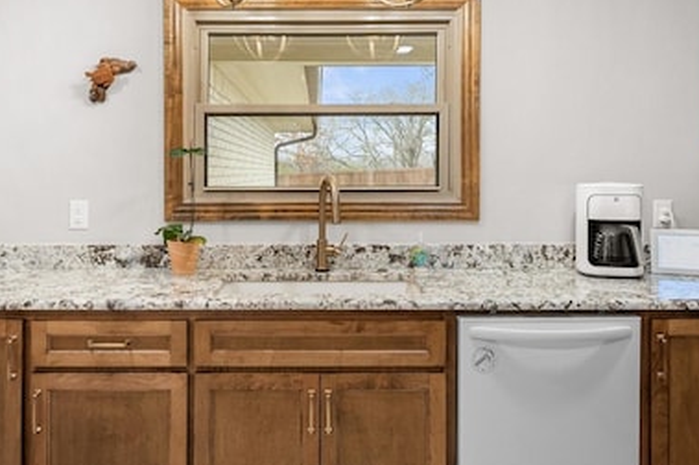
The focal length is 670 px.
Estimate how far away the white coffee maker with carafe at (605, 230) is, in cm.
250.2
